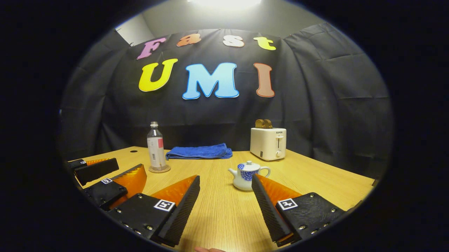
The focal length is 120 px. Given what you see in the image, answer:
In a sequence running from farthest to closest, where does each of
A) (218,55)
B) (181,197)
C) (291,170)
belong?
(218,55)
(291,170)
(181,197)

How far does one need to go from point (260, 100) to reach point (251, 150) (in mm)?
377

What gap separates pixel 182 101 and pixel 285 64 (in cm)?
89.8

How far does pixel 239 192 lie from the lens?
24.7cm

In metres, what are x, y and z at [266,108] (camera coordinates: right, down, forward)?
(0.283, -0.151, 0.711)

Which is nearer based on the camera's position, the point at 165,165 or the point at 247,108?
the point at 165,165

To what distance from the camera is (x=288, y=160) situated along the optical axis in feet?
1.546

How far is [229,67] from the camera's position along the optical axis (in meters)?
0.666

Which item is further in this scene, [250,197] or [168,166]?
[168,166]

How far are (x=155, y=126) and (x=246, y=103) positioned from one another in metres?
0.543

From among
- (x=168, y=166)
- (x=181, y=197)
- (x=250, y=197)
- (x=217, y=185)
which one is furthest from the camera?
(x=168, y=166)

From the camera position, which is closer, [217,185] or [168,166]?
[217,185]

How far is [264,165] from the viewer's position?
1.449ft

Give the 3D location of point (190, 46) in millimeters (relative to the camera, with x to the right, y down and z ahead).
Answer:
(-278, -752, 632)

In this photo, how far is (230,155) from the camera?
0.584 metres

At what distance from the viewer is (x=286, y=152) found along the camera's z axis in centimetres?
59.5

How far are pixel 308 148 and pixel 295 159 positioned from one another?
0.264m

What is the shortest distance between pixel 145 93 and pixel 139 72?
0.243 metres

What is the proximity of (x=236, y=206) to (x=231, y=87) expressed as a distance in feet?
2.253

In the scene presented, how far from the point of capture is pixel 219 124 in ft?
2.225

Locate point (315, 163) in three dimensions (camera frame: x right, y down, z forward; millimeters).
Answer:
(407, 179, 355)

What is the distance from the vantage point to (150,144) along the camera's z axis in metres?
0.326

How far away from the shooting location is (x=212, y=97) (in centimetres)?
66.2
